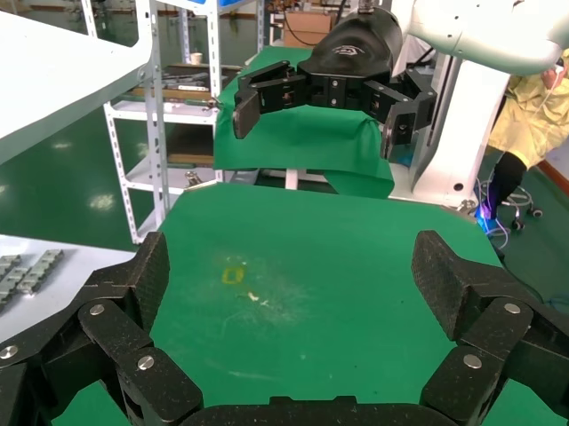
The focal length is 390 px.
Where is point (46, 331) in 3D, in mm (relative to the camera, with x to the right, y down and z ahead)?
(-61, 30, 95)

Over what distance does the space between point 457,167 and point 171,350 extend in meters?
1.678

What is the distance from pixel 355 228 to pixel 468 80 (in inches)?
49.57

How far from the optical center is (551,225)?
7.794ft

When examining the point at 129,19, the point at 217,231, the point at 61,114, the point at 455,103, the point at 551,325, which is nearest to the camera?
the point at 551,325

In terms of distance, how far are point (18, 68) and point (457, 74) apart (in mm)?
1660

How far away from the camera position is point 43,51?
0.438m

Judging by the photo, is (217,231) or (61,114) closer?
(61,114)

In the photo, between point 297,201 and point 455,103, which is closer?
point 297,201

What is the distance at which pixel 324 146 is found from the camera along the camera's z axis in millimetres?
1402

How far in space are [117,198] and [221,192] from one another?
1609mm

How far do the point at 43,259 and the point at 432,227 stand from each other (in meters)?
0.753

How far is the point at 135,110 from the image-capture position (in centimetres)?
150.0

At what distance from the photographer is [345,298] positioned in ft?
1.875

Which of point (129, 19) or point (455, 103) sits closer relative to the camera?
point (455, 103)

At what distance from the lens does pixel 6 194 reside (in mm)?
2105

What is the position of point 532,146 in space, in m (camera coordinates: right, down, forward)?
(1.129, -0.301, 1.818)

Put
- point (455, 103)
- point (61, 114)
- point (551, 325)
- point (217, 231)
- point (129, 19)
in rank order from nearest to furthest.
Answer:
point (551, 325) < point (61, 114) < point (217, 231) < point (455, 103) < point (129, 19)

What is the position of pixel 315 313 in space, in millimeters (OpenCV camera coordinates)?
(42, 141, 542)

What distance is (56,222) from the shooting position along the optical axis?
193.8 cm

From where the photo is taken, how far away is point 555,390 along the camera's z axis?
10.2 cm

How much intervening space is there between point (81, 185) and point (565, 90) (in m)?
2.483

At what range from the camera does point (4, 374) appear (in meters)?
0.080
